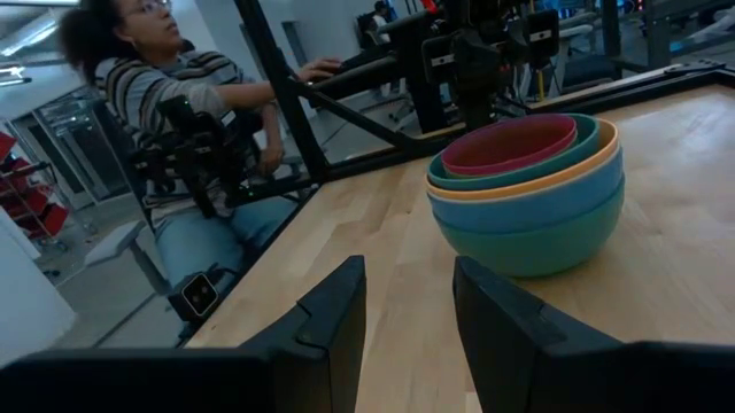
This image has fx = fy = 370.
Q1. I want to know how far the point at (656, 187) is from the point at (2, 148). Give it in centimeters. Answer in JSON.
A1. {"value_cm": 478.4}

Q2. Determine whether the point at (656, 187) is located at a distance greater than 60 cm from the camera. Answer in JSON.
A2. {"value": false}

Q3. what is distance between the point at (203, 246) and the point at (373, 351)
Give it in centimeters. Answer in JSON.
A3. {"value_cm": 55.5}

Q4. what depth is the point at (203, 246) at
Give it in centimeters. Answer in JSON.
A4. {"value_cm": 75.9}

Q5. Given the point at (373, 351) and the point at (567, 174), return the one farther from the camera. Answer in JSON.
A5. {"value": "point at (373, 351)"}

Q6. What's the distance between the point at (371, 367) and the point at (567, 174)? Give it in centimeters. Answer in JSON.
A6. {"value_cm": 21.6}

